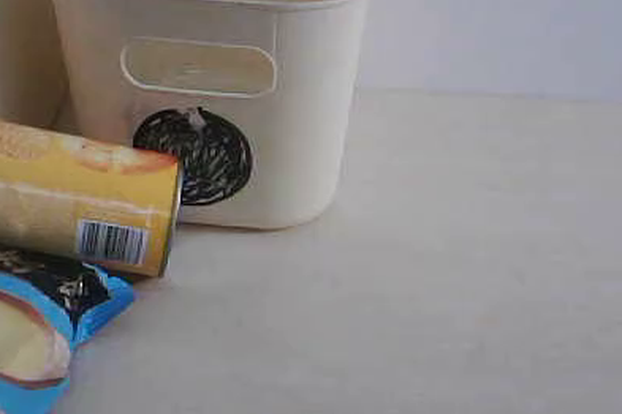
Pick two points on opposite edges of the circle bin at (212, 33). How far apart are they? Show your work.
Physical size ≈ 15.8 cm
Edge pixels: (70, 75), (355, 75)
Apparent size = 355 − 70 = 285 px
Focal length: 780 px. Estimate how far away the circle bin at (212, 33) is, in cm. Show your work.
Depth = focal length × physical size ÷ apparent size = 780 × 15.8 ÷ 285 = 43.2 cm
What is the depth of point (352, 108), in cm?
63.3
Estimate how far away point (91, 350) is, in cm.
38.0
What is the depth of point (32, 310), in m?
0.349
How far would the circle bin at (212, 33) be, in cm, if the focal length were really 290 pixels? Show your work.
Depth = focal length × physical size ÷ apparent size = 290 × 15.8 ÷ 285 = 16.1 cm
